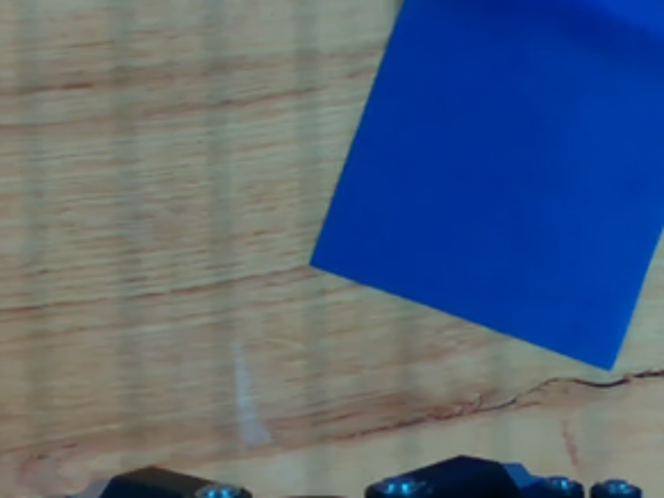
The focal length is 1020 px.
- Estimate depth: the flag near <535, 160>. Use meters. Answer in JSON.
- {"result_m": 0.45}
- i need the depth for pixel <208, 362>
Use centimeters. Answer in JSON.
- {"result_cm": 45}
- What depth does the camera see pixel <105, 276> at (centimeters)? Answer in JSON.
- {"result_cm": 45}
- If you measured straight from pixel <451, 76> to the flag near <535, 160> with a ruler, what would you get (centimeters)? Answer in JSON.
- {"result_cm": 5}
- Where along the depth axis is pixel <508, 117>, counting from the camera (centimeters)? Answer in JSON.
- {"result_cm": 45}
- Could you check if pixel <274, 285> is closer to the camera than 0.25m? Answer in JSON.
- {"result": false}
